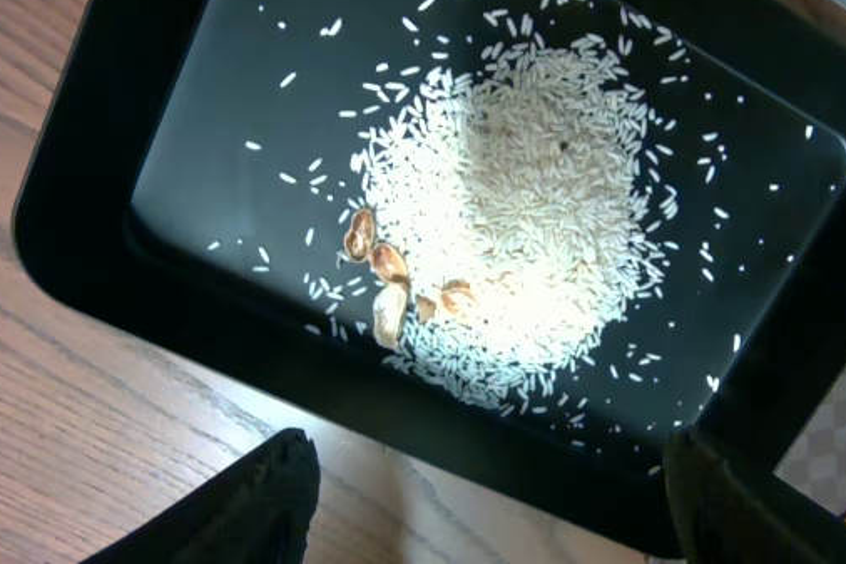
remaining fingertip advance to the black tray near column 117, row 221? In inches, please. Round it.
5 inches

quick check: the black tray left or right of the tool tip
Left

